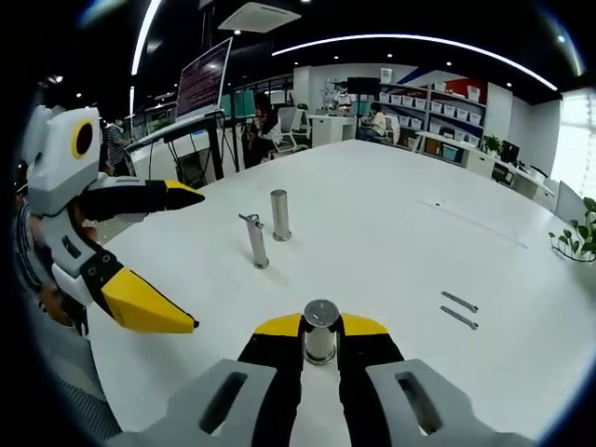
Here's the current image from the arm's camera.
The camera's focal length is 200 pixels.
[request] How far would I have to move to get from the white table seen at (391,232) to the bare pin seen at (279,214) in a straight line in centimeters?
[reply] 16.2
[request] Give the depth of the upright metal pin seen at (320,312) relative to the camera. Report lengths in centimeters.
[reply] 10.4
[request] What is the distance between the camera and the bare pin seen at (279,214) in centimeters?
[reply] 23.9
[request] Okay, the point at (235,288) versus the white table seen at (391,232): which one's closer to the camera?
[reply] point at (235,288)
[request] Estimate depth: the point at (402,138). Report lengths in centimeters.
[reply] 425.3
